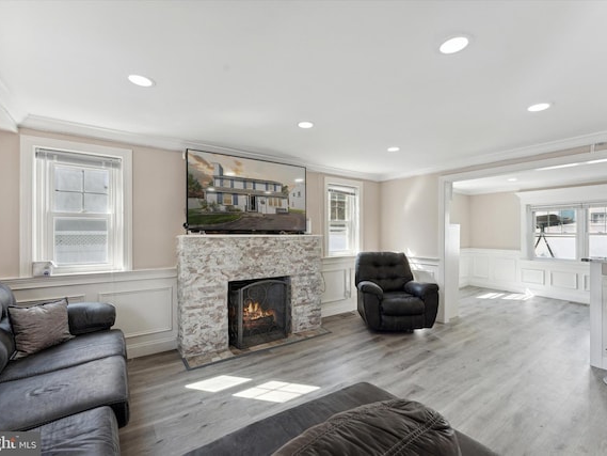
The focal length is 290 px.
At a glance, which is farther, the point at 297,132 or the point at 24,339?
the point at 297,132

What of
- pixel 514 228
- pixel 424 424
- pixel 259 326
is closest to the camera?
pixel 424 424

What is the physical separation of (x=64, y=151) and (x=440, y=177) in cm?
483

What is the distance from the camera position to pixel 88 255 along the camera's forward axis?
3121 millimetres

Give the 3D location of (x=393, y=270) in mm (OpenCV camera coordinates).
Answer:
(1426, 677, 4527)

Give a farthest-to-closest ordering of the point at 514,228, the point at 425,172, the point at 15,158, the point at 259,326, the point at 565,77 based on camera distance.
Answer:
the point at 514,228 → the point at 425,172 → the point at 259,326 → the point at 15,158 → the point at 565,77

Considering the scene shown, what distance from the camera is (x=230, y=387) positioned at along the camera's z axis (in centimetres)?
262

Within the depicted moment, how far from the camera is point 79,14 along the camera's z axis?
145cm

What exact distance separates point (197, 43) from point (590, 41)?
2215 millimetres

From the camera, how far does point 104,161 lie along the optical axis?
316cm

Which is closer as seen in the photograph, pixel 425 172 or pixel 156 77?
pixel 156 77

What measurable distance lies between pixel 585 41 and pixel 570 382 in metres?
2.87

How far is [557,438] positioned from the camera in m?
1.94

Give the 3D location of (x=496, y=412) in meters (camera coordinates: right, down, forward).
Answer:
(1.52, 1.45, 2.22)

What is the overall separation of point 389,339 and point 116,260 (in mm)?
3432

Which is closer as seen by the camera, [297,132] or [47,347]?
[47,347]

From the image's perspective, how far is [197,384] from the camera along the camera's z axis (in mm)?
2662

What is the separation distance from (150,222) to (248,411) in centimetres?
231

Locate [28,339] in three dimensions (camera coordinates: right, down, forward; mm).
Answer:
(-2097, 845, 2221)

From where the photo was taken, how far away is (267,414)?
2216mm

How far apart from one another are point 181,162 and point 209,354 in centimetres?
230

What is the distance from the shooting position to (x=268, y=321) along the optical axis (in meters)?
3.84

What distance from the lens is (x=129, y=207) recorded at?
10.6 ft
